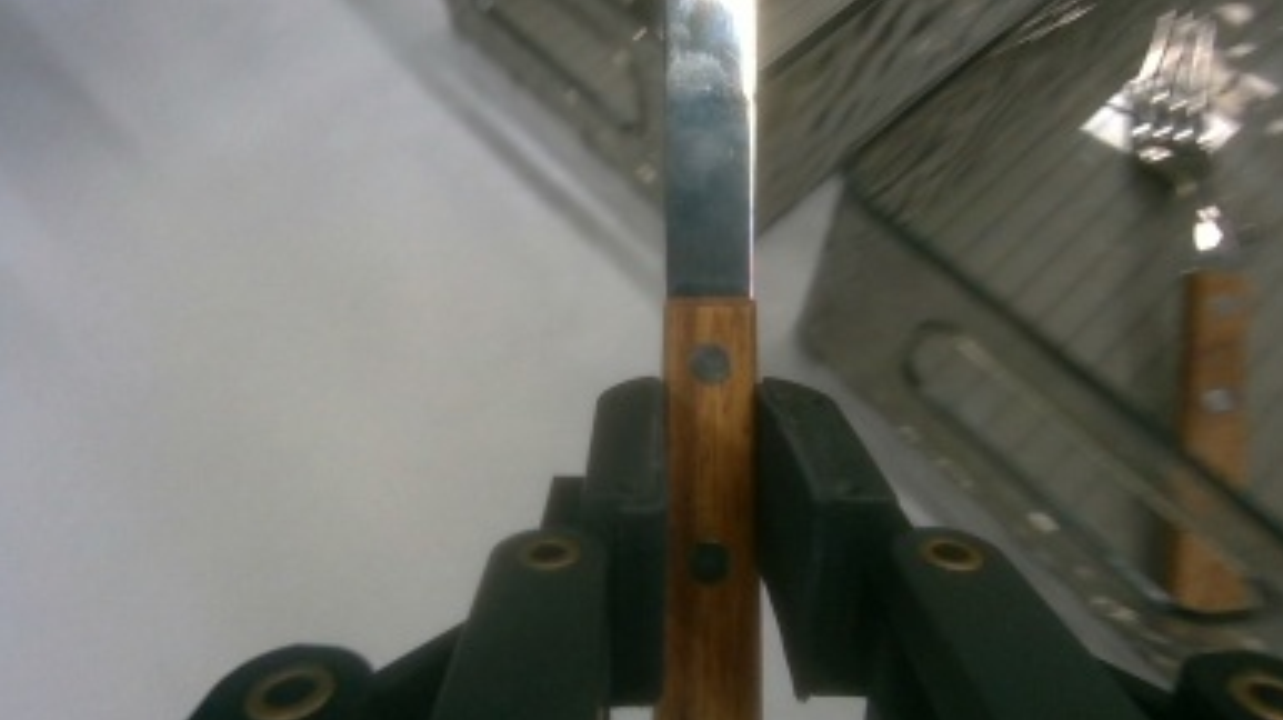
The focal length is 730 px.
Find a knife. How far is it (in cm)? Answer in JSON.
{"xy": [708, 488], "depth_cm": 8.6}
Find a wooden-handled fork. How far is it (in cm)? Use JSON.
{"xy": [1218, 425], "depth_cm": 20.2}
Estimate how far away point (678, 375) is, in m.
0.089
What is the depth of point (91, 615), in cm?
19.8
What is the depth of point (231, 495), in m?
0.210
